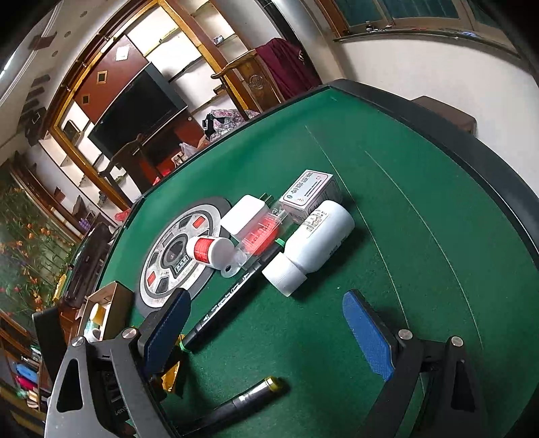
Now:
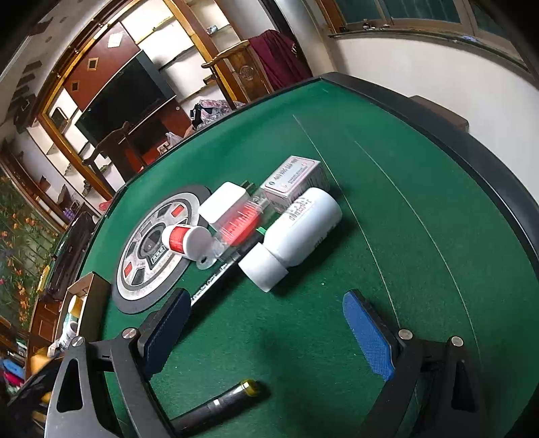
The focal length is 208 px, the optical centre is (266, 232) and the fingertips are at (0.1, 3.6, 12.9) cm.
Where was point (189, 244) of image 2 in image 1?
[214, 255]
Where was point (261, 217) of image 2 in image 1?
[281, 228]
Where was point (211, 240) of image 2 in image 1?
[234, 250]
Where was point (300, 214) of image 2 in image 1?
[316, 225]
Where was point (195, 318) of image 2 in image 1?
[221, 322]
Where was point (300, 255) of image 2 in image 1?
[317, 262]
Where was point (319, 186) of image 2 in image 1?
[332, 199]
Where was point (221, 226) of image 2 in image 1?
[243, 237]
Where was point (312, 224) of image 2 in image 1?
[328, 234]
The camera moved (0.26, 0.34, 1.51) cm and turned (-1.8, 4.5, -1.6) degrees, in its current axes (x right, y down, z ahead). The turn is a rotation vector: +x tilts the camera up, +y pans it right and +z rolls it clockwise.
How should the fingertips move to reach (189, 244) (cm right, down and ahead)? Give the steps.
Same point in image 1: (214, 255)
Lens distortion: small
Corrected for the turn = (214, 255) rotated by (1.8, -4.5, 1.6) degrees = (196, 247)
Disparity in x = 196 - 189 = 7 px, too small to triangulate
Depth by eye ≈ 18.1 cm
Right of the camera ≈ -7.0 cm
Down from the camera ≈ 1.1 cm
From the fingertips = (right, down, depth) - fingertips = (-7.0, 1.1, 18.1) - (0.1, 3.6, 12.9) = (-7.1, -2.5, 5.2) cm
Is that point where the fingertips would close? no
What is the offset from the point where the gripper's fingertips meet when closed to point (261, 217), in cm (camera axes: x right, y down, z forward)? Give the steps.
Same point in image 1: (281, 228)
Lens distortion: small
Corrected for the turn = (281, 228) rotated by (1.8, -4.5, 1.6) degrees = (265, 222)
Disparity in y = 222 - 217 = 5 px, too small to triangulate
Depth by eye ≈ 19.0 cm
Right of the camera = (x - centre x) * depth / focal length = (261 - 266) * 19.0 / 208 = -0.5 cm
Down from the camera = (y - centre y) * depth / focal length = (217 - 232) * 19.0 / 208 = -1.4 cm
From the fingertips = (right, down, depth) - fingertips = (-0.5, -1.4, 19.0) - (0.1, 3.6, 12.9) = (-0.6, -5.0, 6.1) cm
Is that point where the fingertips would close? no
